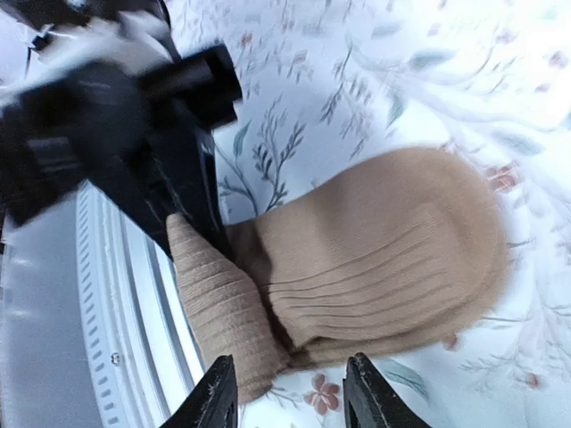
Which is further off, the spot at pixel (x=444, y=341) or the spot at pixel (x=36, y=237)?
spot at pixel (x=36, y=237)

Who is nearer to the camera, the spot at pixel (x=268, y=117) or the spot at pixel (x=307, y=346)?
spot at pixel (x=307, y=346)

How far into the scene is the spot at pixel (x=178, y=119), counting from the camera in cm?
11.9

Could you work out the distance between the spot at pixel (x=307, y=346) and the spot at pixel (x=376, y=255) in cm?
5.5

If I'm looking through this camera, how far away is the spot at pixel (x=428, y=219) in cm?
13.2

Where along the depth axis is the spot at pixel (x=376, y=255), counting from the camera in cm?
13.6

